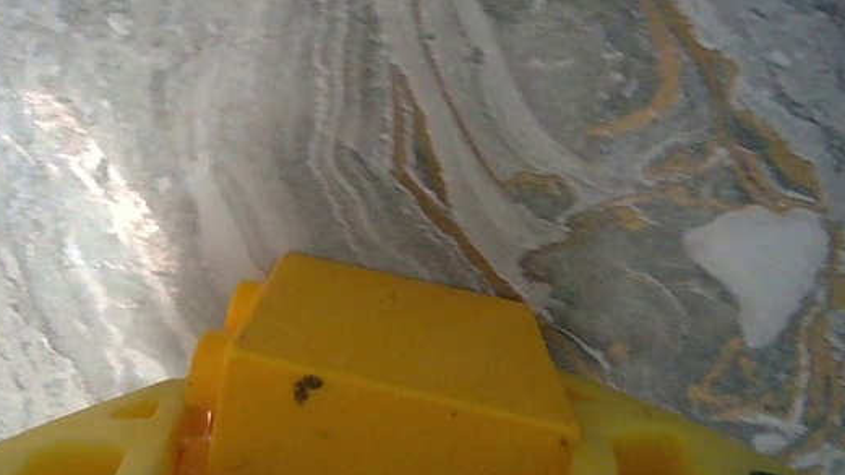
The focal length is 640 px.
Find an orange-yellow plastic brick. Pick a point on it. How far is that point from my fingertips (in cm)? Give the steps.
Where the fingertips would meet: pixel (349, 407), depth ≈ 9.3 cm
Orange-yellow plastic brick: pixel (393, 414), depth ≈ 6.8 cm
Ahead = object depth − fingertip depth = 6.8 − 9.3 = -2.5 cm
Right of the fingertips ≈ 0.4 cm
Down from the fingertips ≈ -0.9 cm
Distance = √(ahead² + right² + down²) = √((-2.5)² + 0.4² + (-0.9)²) = 2.7 cm
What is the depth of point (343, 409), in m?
0.069
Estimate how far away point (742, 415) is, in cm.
9.7
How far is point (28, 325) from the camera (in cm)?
10.5
